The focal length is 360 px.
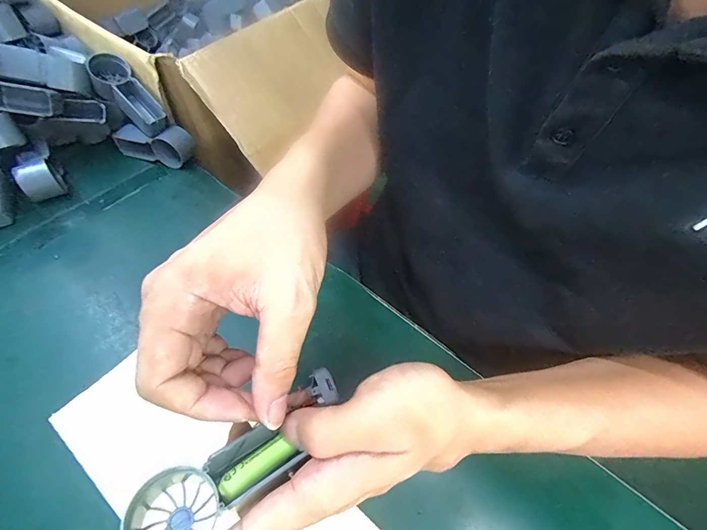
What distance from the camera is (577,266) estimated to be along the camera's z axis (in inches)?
10.07

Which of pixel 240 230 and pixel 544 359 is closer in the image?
pixel 240 230

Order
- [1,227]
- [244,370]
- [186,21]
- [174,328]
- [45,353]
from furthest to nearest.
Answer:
[186,21] > [1,227] > [45,353] > [244,370] > [174,328]

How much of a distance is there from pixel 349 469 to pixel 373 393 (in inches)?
1.39

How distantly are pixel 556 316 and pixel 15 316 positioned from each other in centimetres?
46.5

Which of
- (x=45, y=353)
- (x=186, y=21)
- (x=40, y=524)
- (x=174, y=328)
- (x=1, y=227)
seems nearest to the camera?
(x=174, y=328)

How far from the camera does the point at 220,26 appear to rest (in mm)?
768

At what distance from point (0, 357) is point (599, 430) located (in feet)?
1.492

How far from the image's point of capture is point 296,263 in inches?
6.99

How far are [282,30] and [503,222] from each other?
35.6cm

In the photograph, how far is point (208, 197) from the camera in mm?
422

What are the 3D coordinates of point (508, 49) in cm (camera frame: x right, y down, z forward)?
(8.9, -12.4, 20.9)

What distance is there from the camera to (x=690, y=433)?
24.2 cm

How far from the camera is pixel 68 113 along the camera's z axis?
396mm

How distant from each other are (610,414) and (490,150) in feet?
0.616

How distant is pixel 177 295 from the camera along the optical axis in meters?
0.156

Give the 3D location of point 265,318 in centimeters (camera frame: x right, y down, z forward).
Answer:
(-4.2, 2.6, 17.4)

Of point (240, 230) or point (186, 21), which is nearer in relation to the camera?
point (240, 230)

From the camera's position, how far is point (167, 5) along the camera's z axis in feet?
2.380

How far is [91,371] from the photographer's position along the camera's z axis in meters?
0.299

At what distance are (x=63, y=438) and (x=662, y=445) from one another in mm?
424

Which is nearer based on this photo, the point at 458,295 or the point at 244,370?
the point at 244,370

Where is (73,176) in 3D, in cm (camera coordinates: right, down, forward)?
(-32.8, -10.3, 42.6)
